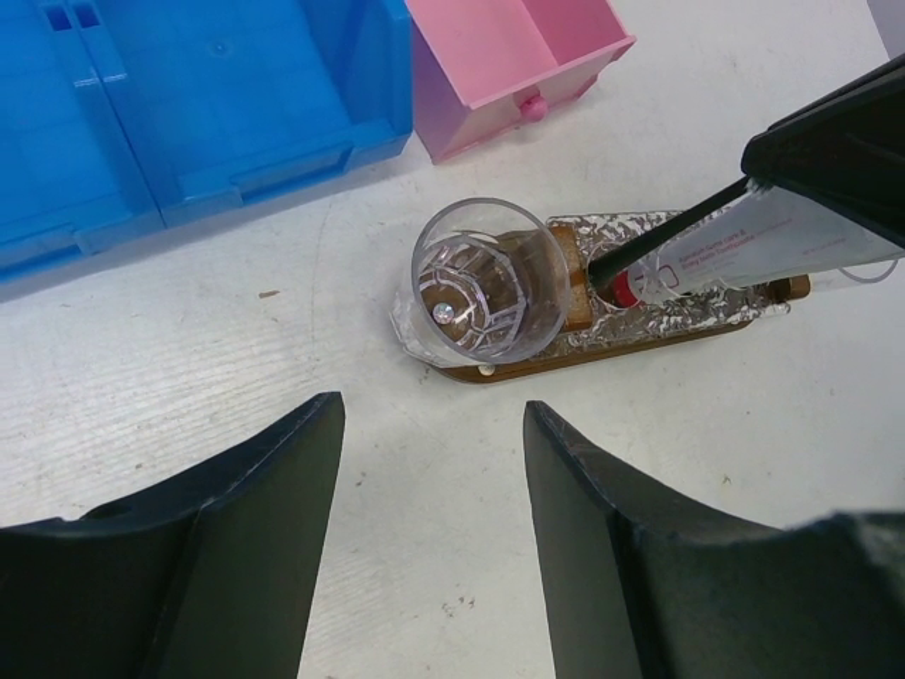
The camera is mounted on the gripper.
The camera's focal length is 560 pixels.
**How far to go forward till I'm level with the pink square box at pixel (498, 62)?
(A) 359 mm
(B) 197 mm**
A

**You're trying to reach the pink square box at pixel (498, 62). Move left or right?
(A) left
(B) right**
B

